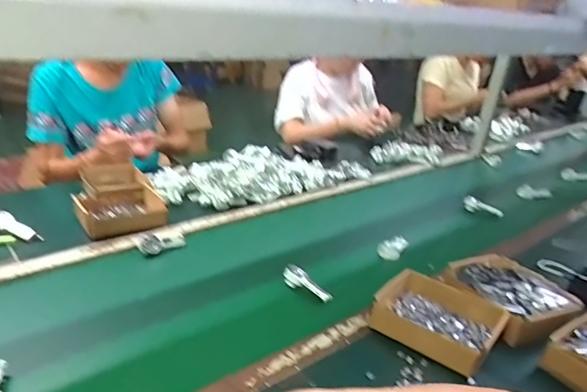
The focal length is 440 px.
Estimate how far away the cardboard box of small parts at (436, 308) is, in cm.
68.4
